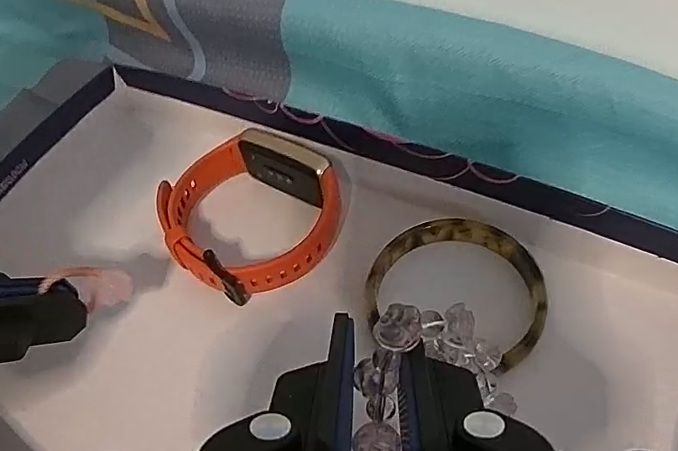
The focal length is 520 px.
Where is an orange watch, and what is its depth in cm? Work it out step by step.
Position in the image: (294, 169)
Endpoints: (177, 263), (331, 166)
Apparent span = sqrt((331 - 177)**2 + (263 - 166)**2) = 182 px
Real span ~ 6.5 cm
Distance = focal length * real span / apparent span = 520 * 6.5 / 182 = 18.6 cm
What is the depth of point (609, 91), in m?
0.197
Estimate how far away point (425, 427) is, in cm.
8.1
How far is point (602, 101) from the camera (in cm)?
20.0
